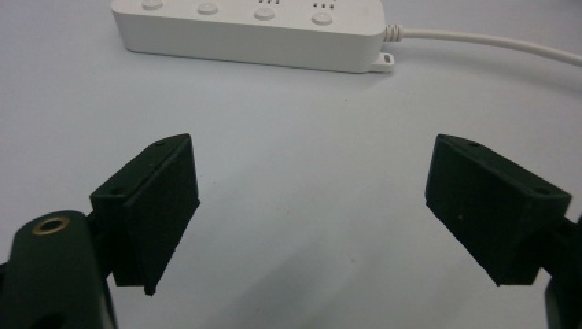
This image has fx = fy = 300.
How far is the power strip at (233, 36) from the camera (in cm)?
22.0
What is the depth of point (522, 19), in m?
0.29
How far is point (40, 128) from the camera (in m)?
0.18
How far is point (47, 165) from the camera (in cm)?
16.1
